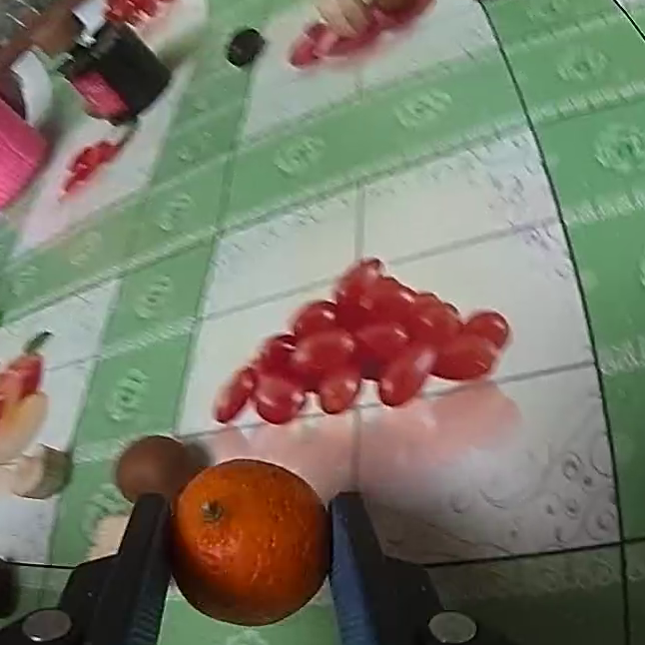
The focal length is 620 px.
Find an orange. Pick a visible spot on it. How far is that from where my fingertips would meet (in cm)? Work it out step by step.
Where the fingertips would meet: pixel (250, 527), depth ≈ 12.9 cm
Orange: pixel (249, 521), depth ≈ 10.6 cm
Ahead = object depth - fingertip depth = 10.6 - 12.9 = -2.3 cm
Right of the fingertips ≈ 0.0 cm
Down from the fingertips ≈ -0.8 cm
Total distance = √(ahead² + right² + down²) = √((-2.3)² + 0.0² + (-0.8)²) = 2.4 cm
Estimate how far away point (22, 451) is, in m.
0.26
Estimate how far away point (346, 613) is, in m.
0.09
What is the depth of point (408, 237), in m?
0.19
